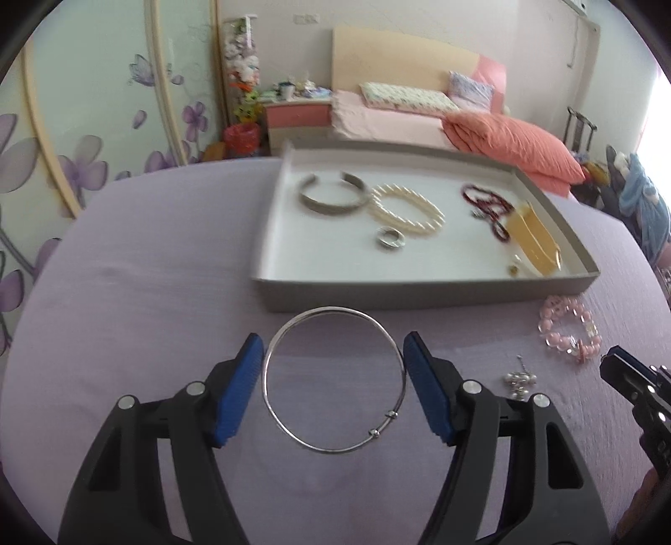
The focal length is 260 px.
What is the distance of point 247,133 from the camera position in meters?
1.512

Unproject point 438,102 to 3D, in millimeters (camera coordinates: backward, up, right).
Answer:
(-1356, 1156, 707)

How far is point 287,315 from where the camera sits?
0.550ft

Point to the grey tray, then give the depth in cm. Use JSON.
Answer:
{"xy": [419, 288], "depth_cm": 14.8}

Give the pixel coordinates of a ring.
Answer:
(390,237)

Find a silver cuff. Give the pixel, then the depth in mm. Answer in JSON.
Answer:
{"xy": [331, 208], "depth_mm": 227}

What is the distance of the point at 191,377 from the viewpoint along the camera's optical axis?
0.135m

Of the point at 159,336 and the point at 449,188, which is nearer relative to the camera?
the point at 159,336

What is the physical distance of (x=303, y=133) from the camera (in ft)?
5.381

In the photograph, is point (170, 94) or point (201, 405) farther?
point (170, 94)

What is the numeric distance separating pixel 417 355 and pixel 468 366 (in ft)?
0.263

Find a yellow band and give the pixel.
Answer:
(530, 239)

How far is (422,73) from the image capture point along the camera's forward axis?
144.9 centimetres

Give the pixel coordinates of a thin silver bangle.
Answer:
(289,425)

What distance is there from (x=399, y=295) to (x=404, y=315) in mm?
22

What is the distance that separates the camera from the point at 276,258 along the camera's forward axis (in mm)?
195

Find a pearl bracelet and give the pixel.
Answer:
(419,217)

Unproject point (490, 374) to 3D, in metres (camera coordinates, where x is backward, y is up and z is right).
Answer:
(-0.141, -0.069, 0.106)

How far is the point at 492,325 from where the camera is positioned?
0.165 meters

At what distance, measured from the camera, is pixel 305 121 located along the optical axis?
1571 mm

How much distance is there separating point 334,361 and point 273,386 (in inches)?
1.56

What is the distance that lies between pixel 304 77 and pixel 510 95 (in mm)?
1858

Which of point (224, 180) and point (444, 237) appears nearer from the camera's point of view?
point (444, 237)
